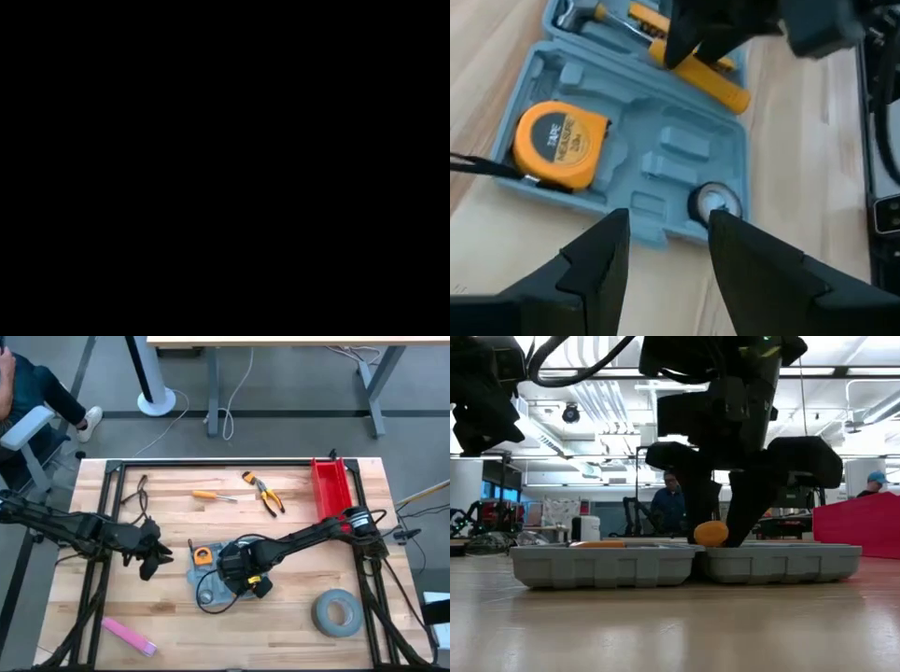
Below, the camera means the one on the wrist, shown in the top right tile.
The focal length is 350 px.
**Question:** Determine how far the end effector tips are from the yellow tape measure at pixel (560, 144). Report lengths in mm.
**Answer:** That's about 148 mm.

